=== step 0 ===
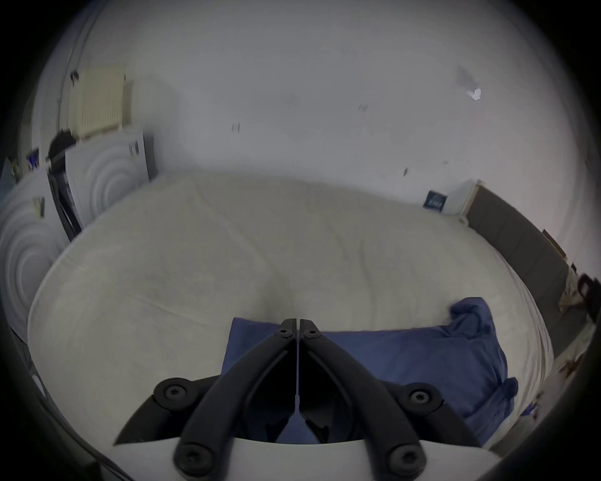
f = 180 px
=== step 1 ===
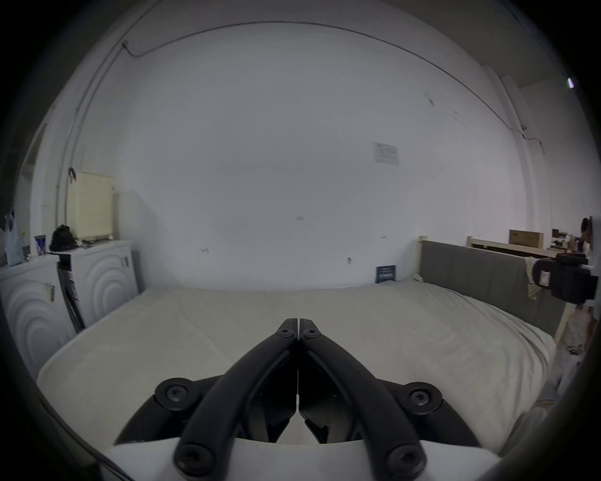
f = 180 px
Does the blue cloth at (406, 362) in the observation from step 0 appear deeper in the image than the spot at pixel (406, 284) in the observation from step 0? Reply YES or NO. NO
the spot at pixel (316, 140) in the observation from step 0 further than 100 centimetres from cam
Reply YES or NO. NO
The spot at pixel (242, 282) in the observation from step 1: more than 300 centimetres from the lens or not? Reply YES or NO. NO
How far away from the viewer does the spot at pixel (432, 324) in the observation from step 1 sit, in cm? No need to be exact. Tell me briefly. Roughly 57 centimetres.
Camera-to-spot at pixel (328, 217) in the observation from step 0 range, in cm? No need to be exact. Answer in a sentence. The camera is 60 centimetres from the spot at pixel (328, 217) in the observation from step 0.
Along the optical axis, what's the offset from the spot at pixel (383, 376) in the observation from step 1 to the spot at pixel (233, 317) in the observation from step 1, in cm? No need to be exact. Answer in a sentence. The spot at pixel (233, 317) in the observation from step 1 is farther by 35 centimetres.
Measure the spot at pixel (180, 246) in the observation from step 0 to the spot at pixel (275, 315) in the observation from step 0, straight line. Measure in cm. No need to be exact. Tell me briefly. 29 centimetres or so.
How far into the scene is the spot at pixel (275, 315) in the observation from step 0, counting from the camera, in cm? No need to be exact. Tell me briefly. 29 centimetres.
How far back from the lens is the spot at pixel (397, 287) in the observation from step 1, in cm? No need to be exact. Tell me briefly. Approximately 107 centimetres.
